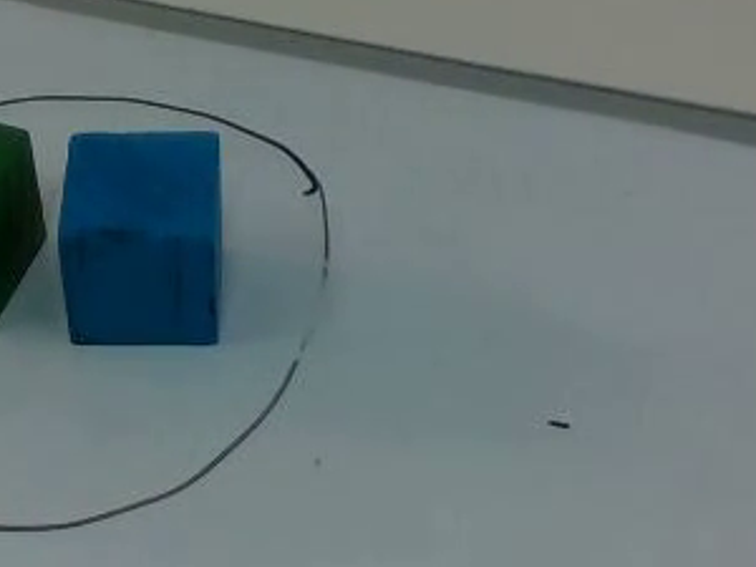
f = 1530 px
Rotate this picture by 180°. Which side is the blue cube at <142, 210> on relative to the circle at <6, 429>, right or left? Left
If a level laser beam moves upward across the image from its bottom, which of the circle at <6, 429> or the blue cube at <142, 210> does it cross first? The circle
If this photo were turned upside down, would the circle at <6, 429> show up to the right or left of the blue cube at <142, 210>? Right
